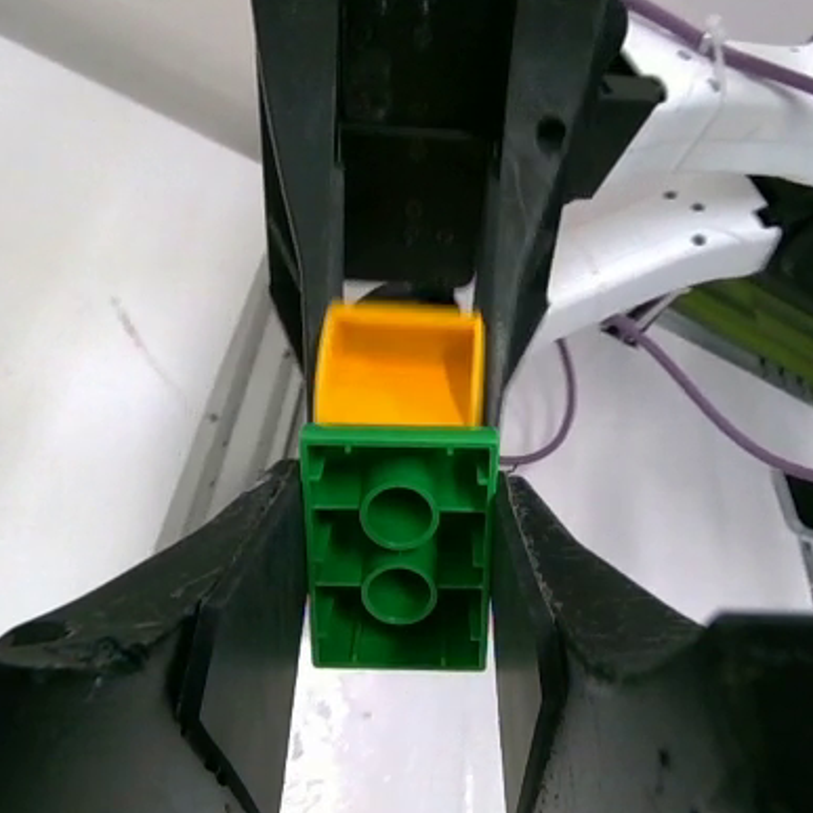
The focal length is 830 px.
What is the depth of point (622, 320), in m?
0.82
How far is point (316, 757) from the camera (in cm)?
45.0
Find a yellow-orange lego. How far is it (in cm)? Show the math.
Position in the image: (398, 366)
Endpoints: (317, 362), (481, 367)
Size in the image = √((481 - 317)² + (367 - 362)²) = 164 px
Real size ≈ 3.3 cm
Depth = focal length · real size / size in the image = 830 · 3.3 / 164 = 16.7 cm
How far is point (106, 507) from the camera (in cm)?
47.7
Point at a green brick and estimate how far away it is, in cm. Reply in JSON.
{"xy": [398, 498], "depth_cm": 14.1}
